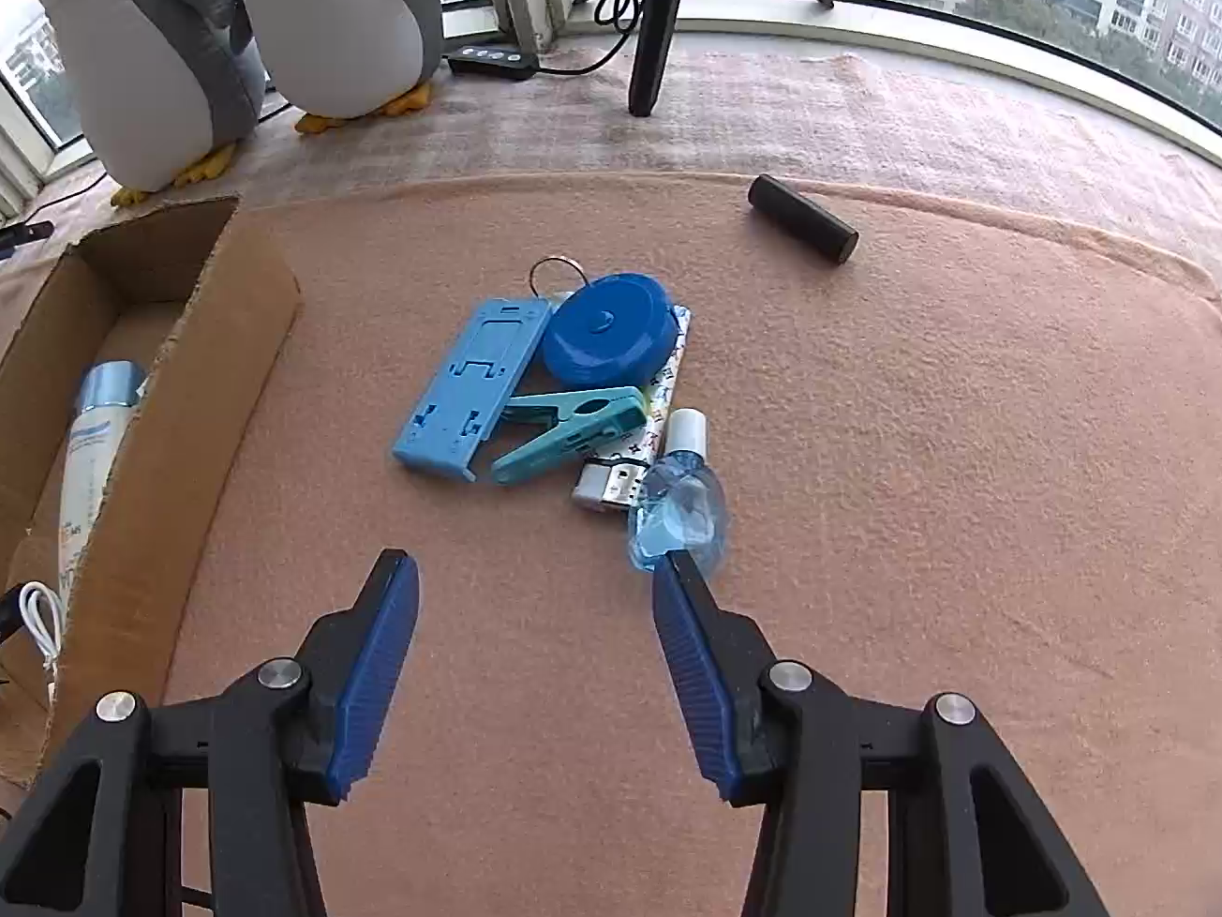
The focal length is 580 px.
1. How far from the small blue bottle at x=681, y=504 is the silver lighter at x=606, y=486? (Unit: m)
Roughly 0.025 m in a straight line.
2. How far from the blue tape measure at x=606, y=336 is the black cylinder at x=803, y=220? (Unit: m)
Roughly 0.107 m in a straight line.
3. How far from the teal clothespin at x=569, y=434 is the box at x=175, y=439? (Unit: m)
Roughly 0.145 m in a straight line.
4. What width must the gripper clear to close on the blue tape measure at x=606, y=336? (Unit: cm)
5.0 cm, roughly.
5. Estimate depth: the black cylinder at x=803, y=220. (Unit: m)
Roughly 0.216 m from the viewpoint.
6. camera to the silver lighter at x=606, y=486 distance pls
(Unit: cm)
About 18.2 cm from the camera.
